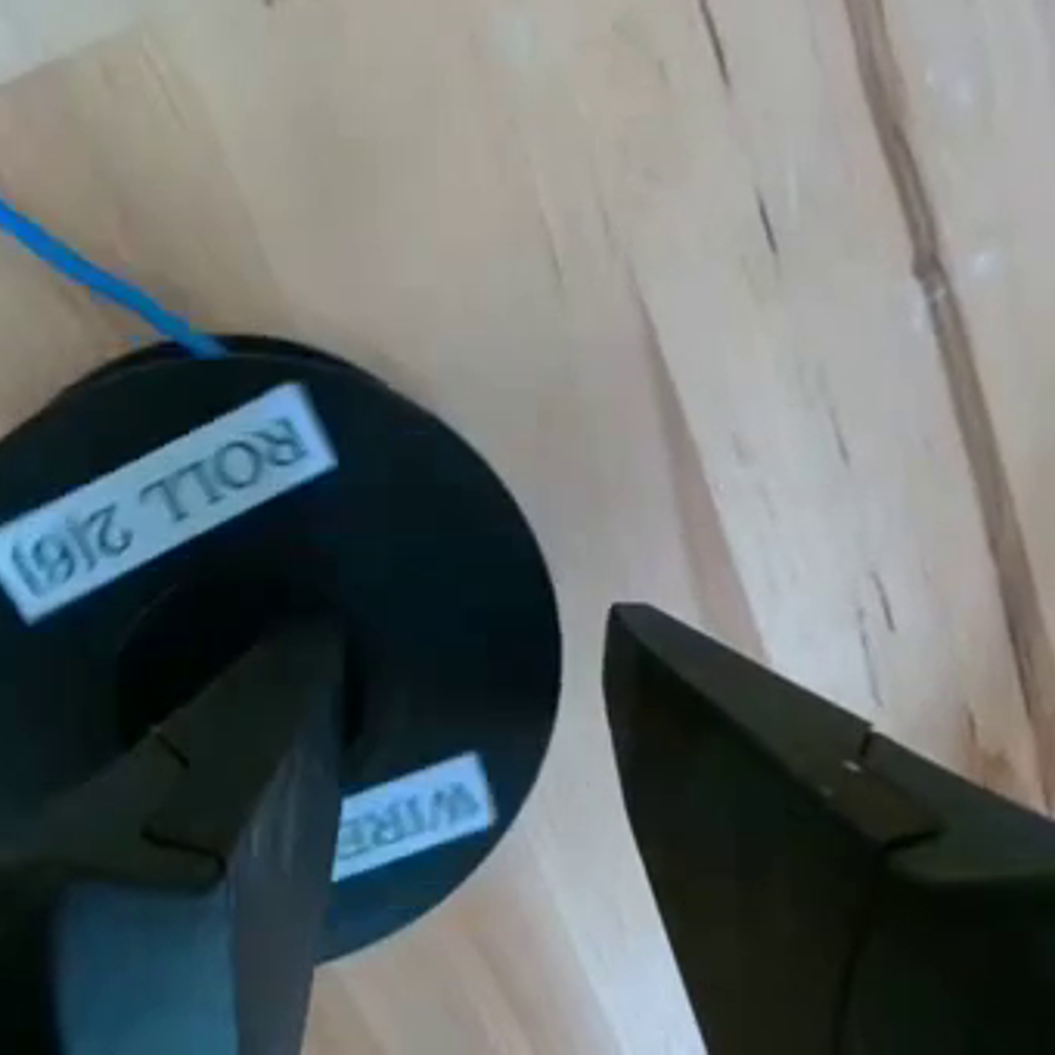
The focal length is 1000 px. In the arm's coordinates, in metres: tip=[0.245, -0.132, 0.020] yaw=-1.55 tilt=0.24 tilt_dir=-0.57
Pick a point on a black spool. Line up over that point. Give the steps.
Black spool: pixel (209, 637)
Spot straight below the gripper: (481, 656)
Error right in the image ~ -0.029 m
Error up in the image ~ 0.006 m
Image right, in the arm's axes = (cos(yaw), sin(yaw)) = (cos(-1.55), sin(-1.55)) = (0.021, -1.000)
Image up, in the arm's axes = (-sin(yaw), cos(yaw)) = (1.000, 0.021)
Move = error right * image right + error up * image up = -0.029 * (0.021, -1.000) + 0.006 * (1.000, 0.021) = (0.005, 0.029) m
Target = tip + move = (0.245, -0.132) + (0.005, 0.029) = (0.250, -0.103) m
Distance to move = sqrt(0.005**2 + 0.029**2) = 0.029 m
Lined up before the move (within 0.02 m)? 0.029 >= 0.02, so no
